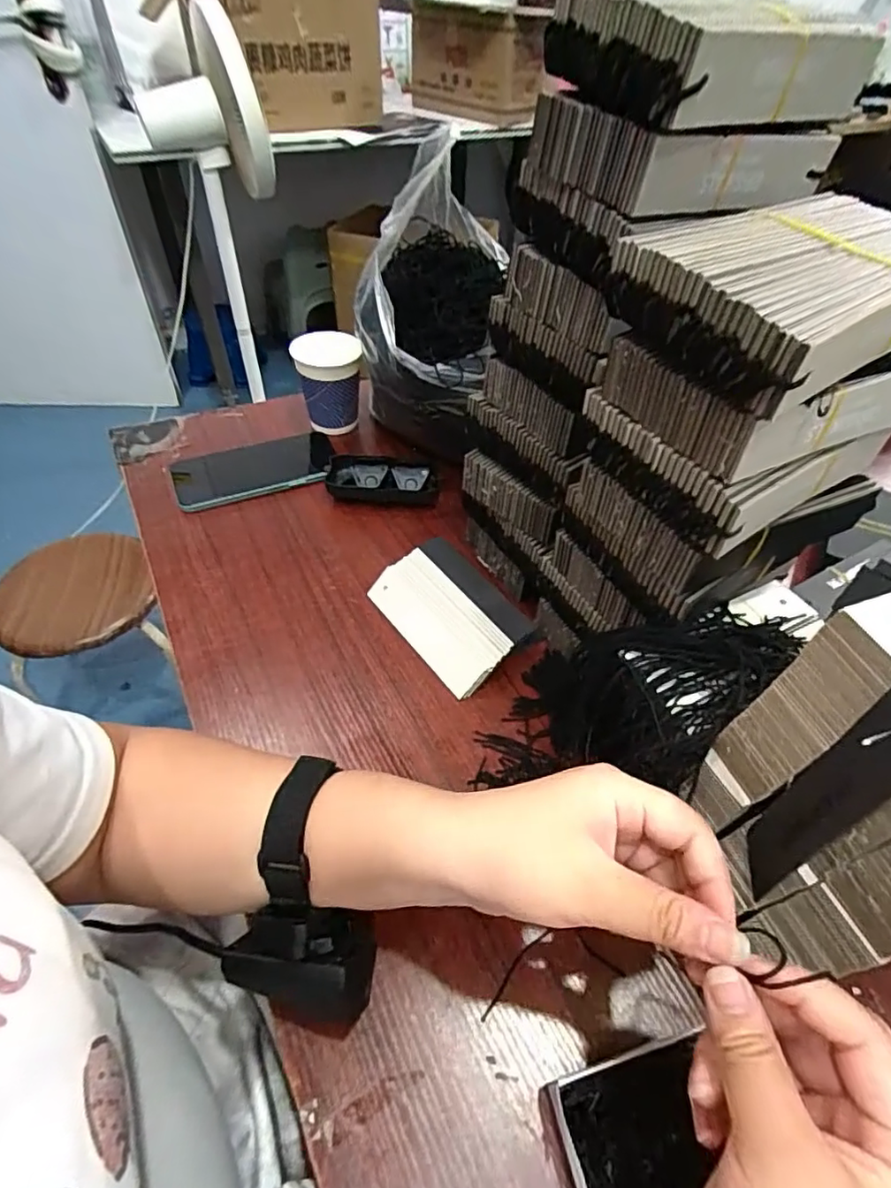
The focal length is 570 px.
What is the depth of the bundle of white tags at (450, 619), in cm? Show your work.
Endpoints: (387, 566), (491, 673)
Actual size ≈ 11.9 cm
Size in the image = √((491 - 387)² + (673 - 566)²) = 149 px
Distance = focal length × actual size / size in the image = 570 × 11.9 / 149 = 45.5 cm
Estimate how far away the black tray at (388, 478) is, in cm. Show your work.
Endpoints: (324, 478), (437, 485)
Actual size ≈ 11.2 cm
Size in the image = √((437 - 324)² + (485 - 478)²) = 113 px
Distance = focal length × actual size / size in the image = 570 × 11.2 / 113 = 56.5 cm
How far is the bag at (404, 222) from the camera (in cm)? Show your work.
Endpoints: (458, 130), (393, 434)
Actual size ≈ 29.8 cm
Size in the image = √((458 - 393)² + (434 - 130)²) = 311 px
Distance = focal length × actual size / size in the image = 570 × 29.8 / 311 = 54.6 cm
